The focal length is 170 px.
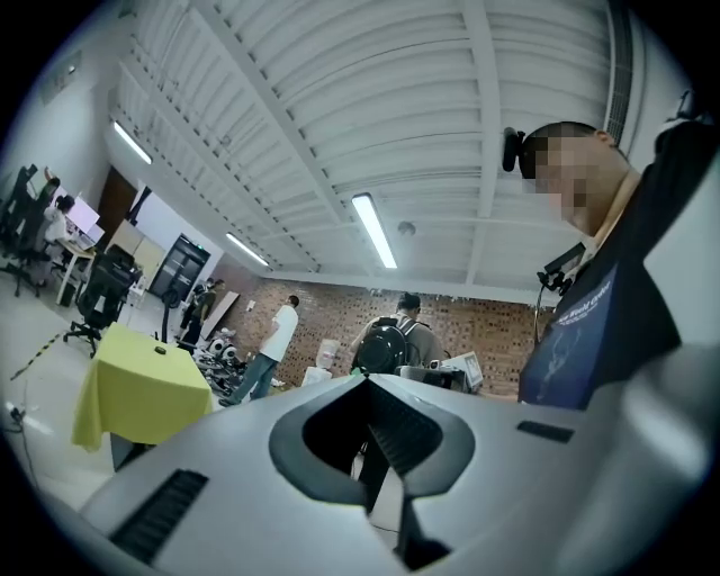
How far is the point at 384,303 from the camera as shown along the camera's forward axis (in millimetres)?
2879

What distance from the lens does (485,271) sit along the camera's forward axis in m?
2.313

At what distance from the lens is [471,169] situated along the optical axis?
4.024 ft

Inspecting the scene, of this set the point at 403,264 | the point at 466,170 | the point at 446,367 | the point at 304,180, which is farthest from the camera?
the point at 403,264

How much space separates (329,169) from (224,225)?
319.3cm

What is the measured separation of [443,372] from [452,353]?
89.38 inches

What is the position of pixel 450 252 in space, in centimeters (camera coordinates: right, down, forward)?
(129.3, -55.5, 232.0)

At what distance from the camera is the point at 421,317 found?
2522 millimetres

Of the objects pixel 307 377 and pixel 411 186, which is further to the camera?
pixel 307 377

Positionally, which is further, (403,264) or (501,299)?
(403,264)

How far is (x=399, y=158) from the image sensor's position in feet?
4.520

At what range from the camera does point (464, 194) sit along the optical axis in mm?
1487

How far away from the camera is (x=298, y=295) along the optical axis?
12.464ft

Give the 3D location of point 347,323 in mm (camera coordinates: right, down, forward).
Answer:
(-281, 593, 2964)

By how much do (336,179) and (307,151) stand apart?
1.518ft

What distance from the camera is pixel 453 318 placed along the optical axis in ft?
7.616

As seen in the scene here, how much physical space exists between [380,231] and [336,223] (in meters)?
0.728

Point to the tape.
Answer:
(159, 351)
